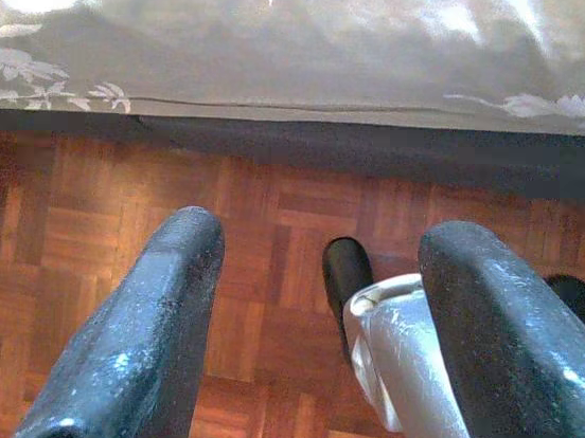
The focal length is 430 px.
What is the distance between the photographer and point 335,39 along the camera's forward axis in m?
0.254

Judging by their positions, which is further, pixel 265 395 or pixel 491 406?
pixel 265 395

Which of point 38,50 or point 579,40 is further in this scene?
point 38,50

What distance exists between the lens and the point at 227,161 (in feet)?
2.268

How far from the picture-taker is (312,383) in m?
0.676

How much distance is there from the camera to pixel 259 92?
0.323 metres

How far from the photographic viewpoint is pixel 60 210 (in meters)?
0.714

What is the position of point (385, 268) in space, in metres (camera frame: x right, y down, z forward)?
(0.146, 0.077, 0.673)

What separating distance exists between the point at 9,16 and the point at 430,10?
0.856 feet

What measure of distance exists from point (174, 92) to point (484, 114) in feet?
0.787

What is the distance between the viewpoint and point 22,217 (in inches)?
28.43

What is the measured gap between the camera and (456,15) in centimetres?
23.1

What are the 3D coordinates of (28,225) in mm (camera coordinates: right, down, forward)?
(-453, 12, 721)

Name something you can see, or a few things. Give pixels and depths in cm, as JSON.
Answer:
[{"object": "parquet floor", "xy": [75, 236], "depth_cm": 71.1}]

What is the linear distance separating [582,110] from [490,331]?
28.2 cm

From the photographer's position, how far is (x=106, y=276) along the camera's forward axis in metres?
0.708

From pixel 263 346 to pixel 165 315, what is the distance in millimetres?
659
